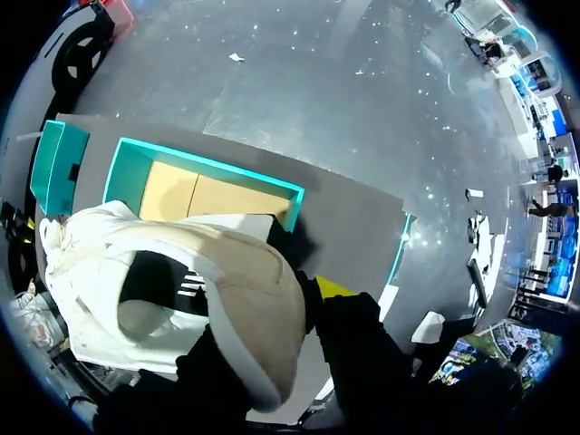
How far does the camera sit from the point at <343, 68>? 49.5 inches
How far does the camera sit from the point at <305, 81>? 48.1 inches
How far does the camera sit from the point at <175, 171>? 14.9 inches
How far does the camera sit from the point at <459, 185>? 53.8 inches
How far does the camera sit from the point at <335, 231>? 16.9 inches
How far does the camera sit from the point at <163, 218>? 14.8 inches
